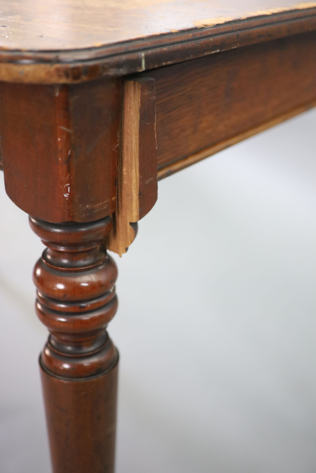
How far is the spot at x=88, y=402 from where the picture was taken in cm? 86.1 centimeters.
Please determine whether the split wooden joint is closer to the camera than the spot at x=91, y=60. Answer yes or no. No.
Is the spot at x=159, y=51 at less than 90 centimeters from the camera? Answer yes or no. Yes.
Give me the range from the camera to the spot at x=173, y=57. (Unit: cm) 70.6 centimeters.
